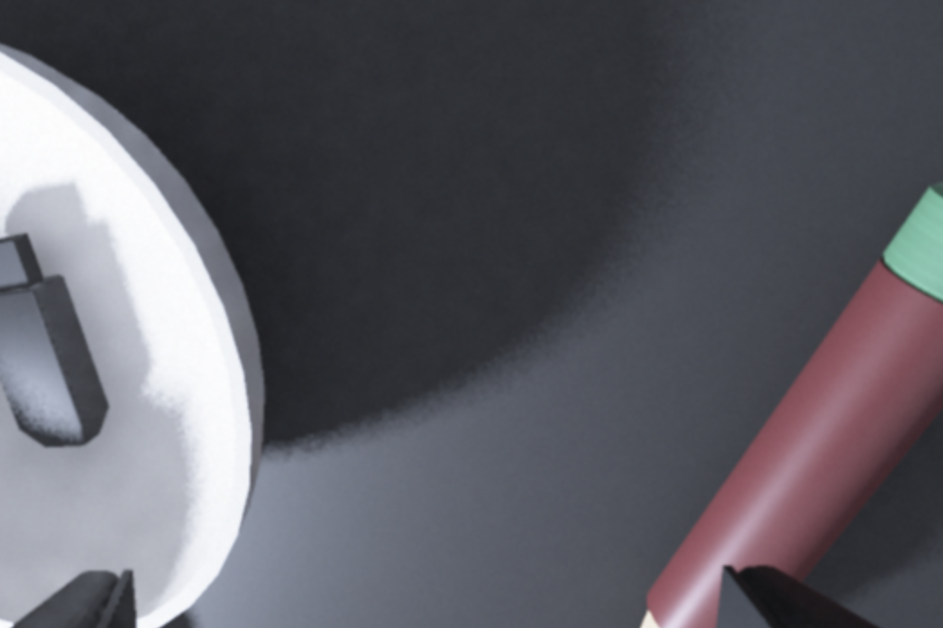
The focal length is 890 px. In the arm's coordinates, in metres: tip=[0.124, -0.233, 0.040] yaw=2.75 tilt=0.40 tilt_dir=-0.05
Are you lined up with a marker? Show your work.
Marker: at (823, 443)
Where the gripper would land: (510, 423)
Error right in the picture ≈ 0.051 m
Error up in the picture ≈ 0.016 m (measured parallel to the ground, though from here the point appears below the landing spot)
Picture right, in the arm's axes = (cos(yaw), sin(yaw)) = (cos(2.75), sin(2.75)) = (-0.924, 0.382)
Picture up, in the arm's axes = (-sin(yaw), cos(yaw)) = (-0.382, -0.924)
Move = error right × picture right + error up × picture up = 0.051 × (-0.924, 0.382) + 0.016 × (-0.382, -0.924) = (-0.053, 0.005) m
Goal = tip + move = (0.124, -0.233) + (-0.053, 0.005) = (0.071, -0.228) m
Distance to move = √((-0.053)² + 0.005²) = 0.053 m
Lined up (within 0.02 m)? 0.053 ≥ 0.02, so no
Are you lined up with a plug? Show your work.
Plug: at (36, 343)
Where the gripper would land: (510, 423)
Error right in the picture ≈ -0.103 m
Error up in the picture ≈ 0.008 m
Picture right, in the arm's axes = (cos(yaw), sin(yaw)) = (cos(2.75), sin(2.75)) = (-0.924, 0.382)
Picture up, in the arm's axes = (-sin(yaw), cos(yaw)) = (-0.382, -0.924)
Move = error right × picture right + error up × picture up = -0.103 × (-0.924, 0.382) + 0.008 × (-0.382, -0.924) = (0.092, -0.047) m
Goal = tip + move = (0.124, -0.233) + (0.092, -0.047) = (0.216, -0.280) m
Distance to move = √(0.092² + (-0.047)²) = 0.103 m
Lined up (within 0.02 m)? 0.103 ≥ 0.02, so no
